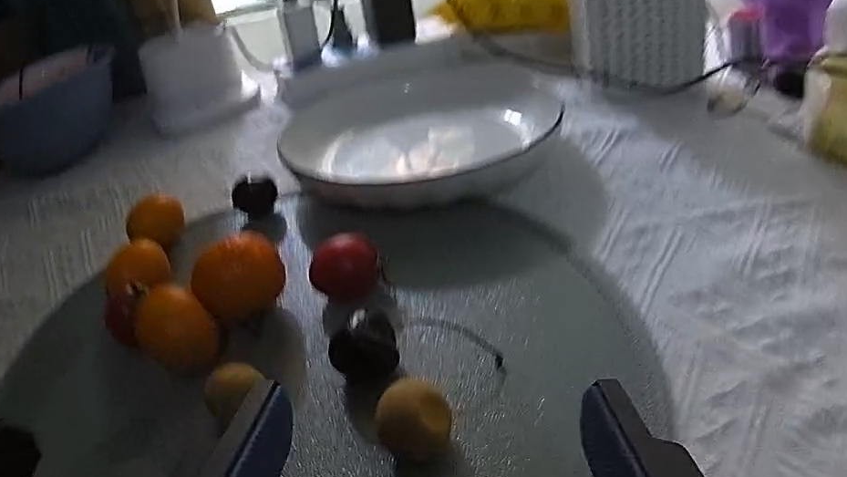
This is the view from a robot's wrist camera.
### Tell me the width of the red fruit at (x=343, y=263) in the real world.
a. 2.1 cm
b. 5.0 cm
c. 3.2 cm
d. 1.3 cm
c

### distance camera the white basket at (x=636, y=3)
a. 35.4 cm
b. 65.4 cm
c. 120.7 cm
a

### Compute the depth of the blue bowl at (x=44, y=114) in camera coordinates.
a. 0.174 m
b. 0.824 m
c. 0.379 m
c

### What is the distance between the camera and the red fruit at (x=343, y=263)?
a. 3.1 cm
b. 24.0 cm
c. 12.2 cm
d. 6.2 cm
b

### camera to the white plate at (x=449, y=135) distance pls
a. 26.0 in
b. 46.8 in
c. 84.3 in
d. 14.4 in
d

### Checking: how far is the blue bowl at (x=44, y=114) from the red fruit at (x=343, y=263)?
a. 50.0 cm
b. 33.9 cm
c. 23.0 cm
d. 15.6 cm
b

